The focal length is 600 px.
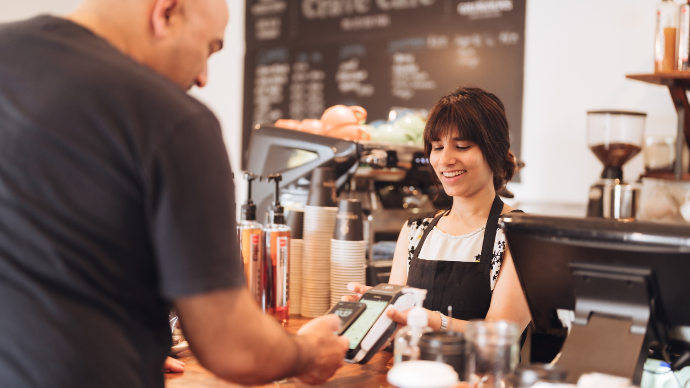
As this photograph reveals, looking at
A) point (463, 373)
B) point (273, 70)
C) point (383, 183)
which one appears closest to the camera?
point (463, 373)

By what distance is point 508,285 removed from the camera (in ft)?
5.22

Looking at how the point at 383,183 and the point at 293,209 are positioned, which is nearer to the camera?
the point at 293,209

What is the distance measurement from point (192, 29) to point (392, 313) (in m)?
0.65

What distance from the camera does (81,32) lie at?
2.73ft

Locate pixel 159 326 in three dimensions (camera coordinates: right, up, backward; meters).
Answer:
(-0.26, -0.19, -0.86)

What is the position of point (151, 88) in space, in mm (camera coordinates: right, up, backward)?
(-254, 139, -787)

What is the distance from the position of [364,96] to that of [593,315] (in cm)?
320

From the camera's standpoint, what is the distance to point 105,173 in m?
0.76

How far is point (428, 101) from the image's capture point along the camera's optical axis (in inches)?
151

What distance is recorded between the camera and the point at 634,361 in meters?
0.97

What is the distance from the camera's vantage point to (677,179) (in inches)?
108

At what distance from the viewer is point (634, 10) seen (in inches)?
123

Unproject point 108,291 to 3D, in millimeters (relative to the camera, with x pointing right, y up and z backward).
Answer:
(-308, -127, -782)

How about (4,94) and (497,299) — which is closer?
(4,94)

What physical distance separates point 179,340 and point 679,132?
2419 mm

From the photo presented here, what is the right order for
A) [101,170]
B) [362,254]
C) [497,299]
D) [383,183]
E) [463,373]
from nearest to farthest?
1. [101,170]
2. [463,373]
3. [497,299]
4. [362,254]
5. [383,183]

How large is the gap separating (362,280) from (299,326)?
0.86 ft

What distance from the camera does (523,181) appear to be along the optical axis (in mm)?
3496

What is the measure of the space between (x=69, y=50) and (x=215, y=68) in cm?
422

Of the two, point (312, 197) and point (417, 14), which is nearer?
point (312, 197)

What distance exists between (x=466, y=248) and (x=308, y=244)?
51 cm

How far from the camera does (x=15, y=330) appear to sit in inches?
30.2
